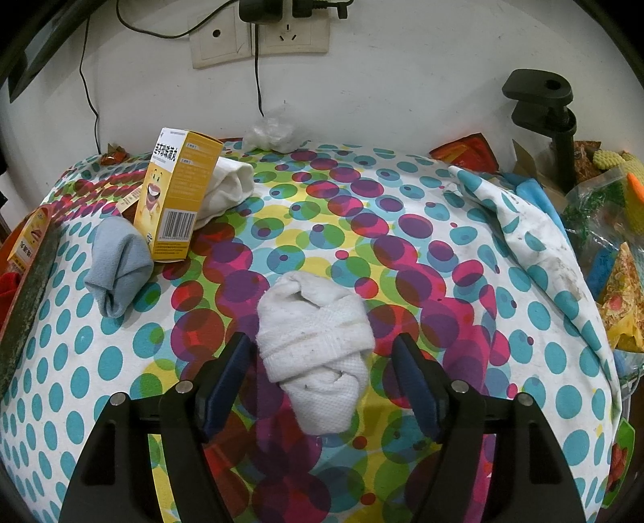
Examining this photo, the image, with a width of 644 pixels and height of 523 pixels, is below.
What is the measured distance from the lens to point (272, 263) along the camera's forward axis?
15.7 cm

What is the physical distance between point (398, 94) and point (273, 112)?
14.9 centimetres

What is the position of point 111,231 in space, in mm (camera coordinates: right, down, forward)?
(-131, -26, 112)

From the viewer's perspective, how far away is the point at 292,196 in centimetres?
20.2

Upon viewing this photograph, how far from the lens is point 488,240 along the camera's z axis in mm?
159

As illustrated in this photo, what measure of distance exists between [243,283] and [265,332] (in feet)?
0.190

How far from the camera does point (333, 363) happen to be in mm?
89

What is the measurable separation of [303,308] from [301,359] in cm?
2.3

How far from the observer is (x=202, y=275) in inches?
5.93

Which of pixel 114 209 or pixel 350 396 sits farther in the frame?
pixel 114 209

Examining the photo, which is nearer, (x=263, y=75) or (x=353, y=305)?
(x=353, y=305)

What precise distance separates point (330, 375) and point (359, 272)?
0.078 meters

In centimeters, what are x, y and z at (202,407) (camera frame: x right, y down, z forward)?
(-3.7, 4.2, 6.3)

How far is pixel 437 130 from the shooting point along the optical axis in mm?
234

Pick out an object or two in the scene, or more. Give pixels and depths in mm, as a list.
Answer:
- dotted cloth (463, 225): 181 mm
- soft blue sock (117, 266): 109 mm
- upright yellow medicine box (177, 193): 127 mm

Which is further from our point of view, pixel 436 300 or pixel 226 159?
pixel 226 159

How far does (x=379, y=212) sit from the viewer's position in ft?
0.620

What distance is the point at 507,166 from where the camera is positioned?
23.8 cm
